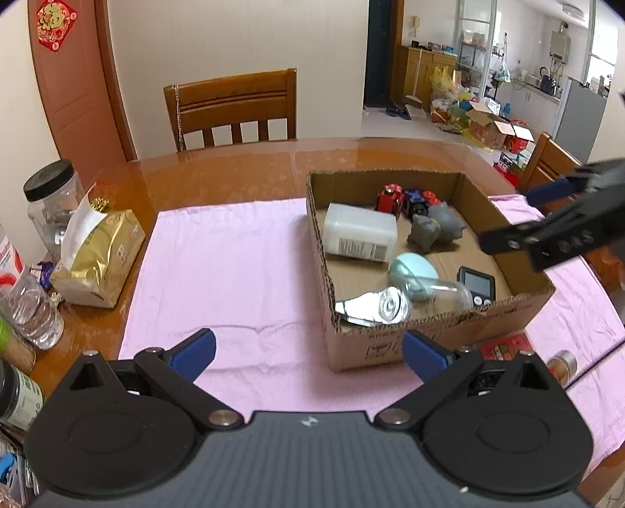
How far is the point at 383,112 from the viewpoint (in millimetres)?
3107

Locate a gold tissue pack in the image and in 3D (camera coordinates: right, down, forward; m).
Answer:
(97, 258), at (-0.255, -0.005, 0.283)

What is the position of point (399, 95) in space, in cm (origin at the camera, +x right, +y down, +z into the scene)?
(119.7, -221.1, 326.2)

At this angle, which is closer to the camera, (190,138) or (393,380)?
(393,380)

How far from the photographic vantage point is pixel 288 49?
5.078ft

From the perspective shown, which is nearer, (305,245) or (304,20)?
(305,245)

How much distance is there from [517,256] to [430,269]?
12.5 cm

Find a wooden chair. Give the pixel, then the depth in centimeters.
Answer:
(230, 106), 72.3 centimeters

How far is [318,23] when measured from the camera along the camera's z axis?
1430mm

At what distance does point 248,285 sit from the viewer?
0.330m

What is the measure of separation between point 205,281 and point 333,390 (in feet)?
0.635

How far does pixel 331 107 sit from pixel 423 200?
1850 mm

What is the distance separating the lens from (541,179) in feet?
1.685

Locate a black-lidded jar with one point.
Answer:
(50, 199)

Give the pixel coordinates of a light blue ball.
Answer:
(412, 274)

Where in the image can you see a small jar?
(562, 364)

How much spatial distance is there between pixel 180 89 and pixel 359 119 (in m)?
1.665

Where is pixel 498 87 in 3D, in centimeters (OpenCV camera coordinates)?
(283.7, -262.6, 306.9)

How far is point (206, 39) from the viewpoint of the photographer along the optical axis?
139.5 cm

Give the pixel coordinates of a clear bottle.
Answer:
(394, 307)

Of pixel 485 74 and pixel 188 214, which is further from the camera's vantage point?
pixel 485 74

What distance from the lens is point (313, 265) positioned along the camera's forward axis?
35.2cm

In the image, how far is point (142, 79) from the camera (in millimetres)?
1485
